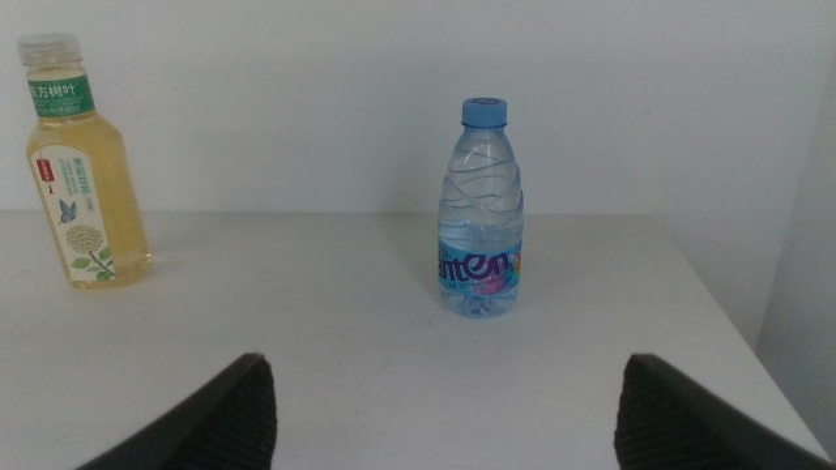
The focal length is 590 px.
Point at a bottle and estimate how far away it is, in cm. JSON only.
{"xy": [73, 149], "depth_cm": 45.6}
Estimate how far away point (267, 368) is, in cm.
11.2
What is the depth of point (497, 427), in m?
0.35
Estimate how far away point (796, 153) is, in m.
0.60
